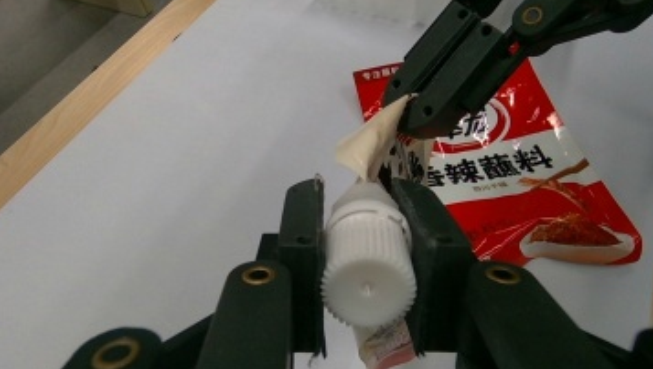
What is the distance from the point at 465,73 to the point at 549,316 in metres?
0.078

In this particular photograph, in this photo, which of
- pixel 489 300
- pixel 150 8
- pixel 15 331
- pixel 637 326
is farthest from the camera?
pixel 150 8

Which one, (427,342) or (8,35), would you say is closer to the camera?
(427,342)

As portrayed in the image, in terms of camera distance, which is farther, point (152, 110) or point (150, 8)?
point (150, 8)

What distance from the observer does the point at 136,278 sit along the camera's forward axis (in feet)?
0.987

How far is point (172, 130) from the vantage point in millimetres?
383

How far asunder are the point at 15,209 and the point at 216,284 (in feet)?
0.702

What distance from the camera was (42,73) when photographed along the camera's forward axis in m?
1.450

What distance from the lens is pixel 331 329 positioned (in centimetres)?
26.8

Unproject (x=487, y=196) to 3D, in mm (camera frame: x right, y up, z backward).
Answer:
(119, -9, -296)

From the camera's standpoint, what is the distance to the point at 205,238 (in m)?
0.315

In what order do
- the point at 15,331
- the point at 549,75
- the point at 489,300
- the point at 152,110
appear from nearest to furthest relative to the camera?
the point at 489,300
the point at 15,331
the point at 549,75
the point at 152,110

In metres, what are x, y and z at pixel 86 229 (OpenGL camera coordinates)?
(-0.204, -0.038, -0.329)

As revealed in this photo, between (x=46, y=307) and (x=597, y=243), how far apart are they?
39.8 cm

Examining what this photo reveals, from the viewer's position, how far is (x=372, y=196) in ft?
0.317

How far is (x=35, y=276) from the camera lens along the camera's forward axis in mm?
309

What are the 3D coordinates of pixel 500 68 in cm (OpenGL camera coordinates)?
(5.4, 3.6, -12.5)

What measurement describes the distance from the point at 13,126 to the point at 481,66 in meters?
1.629

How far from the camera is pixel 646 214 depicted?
11.48 inches

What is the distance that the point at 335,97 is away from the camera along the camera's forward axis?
387 mm

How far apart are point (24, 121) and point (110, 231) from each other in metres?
1.327

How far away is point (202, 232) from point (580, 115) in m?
0.335

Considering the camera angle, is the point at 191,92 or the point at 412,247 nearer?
the point at 412,247
